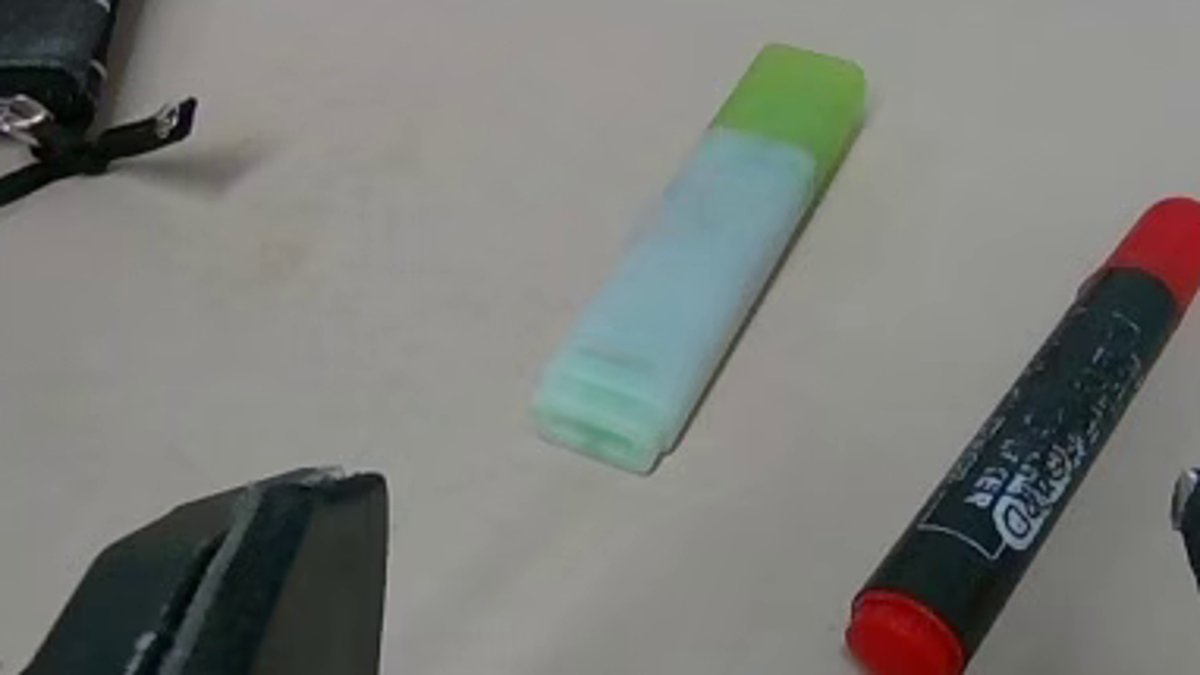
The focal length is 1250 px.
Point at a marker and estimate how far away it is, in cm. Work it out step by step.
Position in the image: (1041, 444)
Endpoints: (993, 413), (1088, 473)
Apparent size = √((1088 − 993)² + (473 − 413)²) = 112 px
Real size ≈ 1.7 cm
Distance from the camera = focal length × real size / apparent size = 1250 × 1.7 / 112 = 19.0 cm
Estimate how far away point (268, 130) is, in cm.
28.1
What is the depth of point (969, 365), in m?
0.23
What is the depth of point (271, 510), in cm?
7.8
